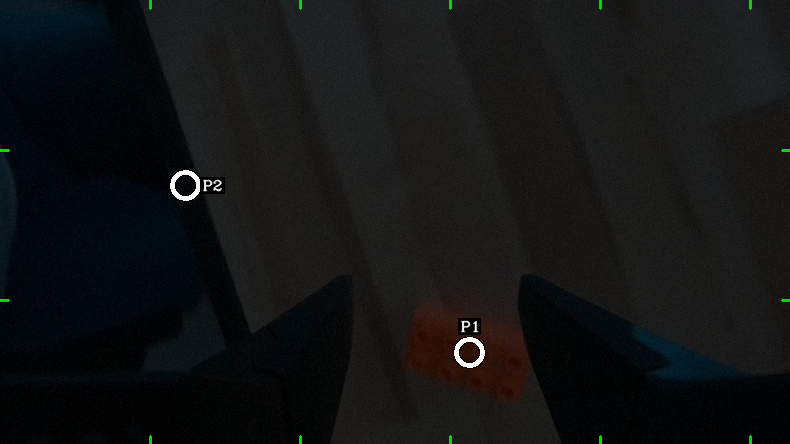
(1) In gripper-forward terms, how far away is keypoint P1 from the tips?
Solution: Still 2.9 inches.
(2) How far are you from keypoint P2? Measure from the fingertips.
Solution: Roughly 9.0 inches.
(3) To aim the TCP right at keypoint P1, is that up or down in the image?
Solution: Go down.
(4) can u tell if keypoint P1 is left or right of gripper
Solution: Should be right.
